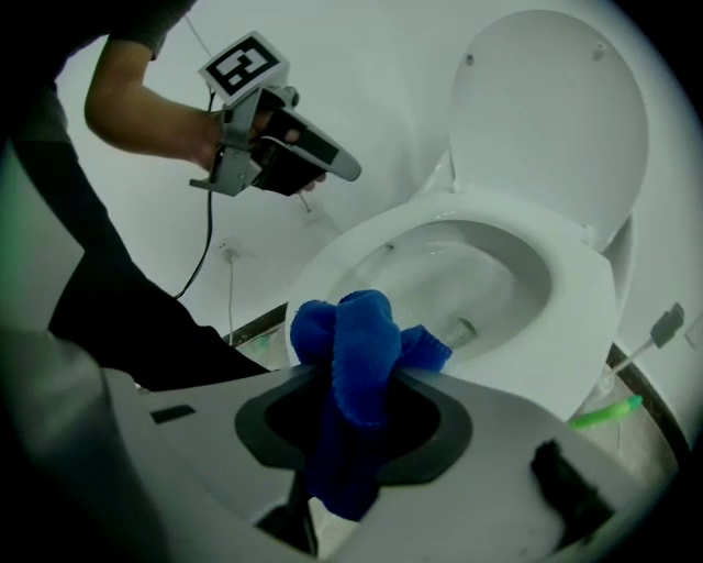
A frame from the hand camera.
- Would you say the surface at <335, 176> is behind the surface at <361, 220>, depth-wise, from the camera's view? Return a boolean.
- False
- Camera-to-surface at <352, 140> range? (Unit: inches) Roughly is fine.
- About 21 inches.
- distance from camera to the surface at <293, 223>? (Unit: inches) Roughly is fine.
- About 23 inches.
- Tell me the distance between the camera and the surface at <269, 279>. (Unit: inches) Roughly is fine.
- About 26 inches.
- Which of these is closer to the viewer: the surface at <421, 219> or the surface at <252, 322>?
- The surface at <421, 219>.
